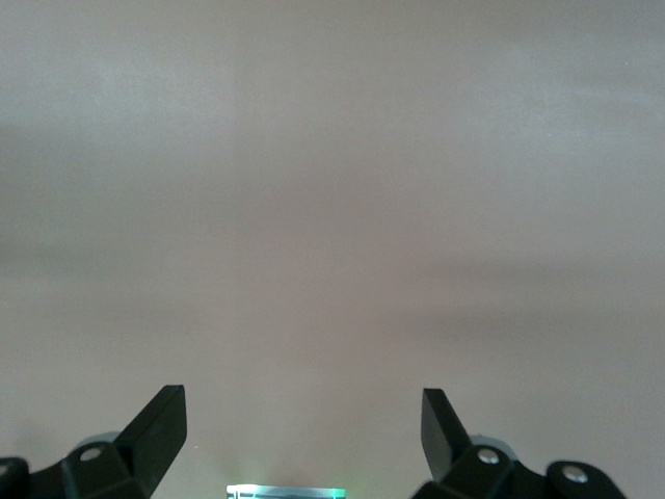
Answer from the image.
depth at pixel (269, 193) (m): 0.559
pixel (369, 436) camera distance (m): 0.641
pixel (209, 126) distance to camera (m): 0.539
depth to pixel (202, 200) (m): 0.560
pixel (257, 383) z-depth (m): 0.620
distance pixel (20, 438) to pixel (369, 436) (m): 0.559
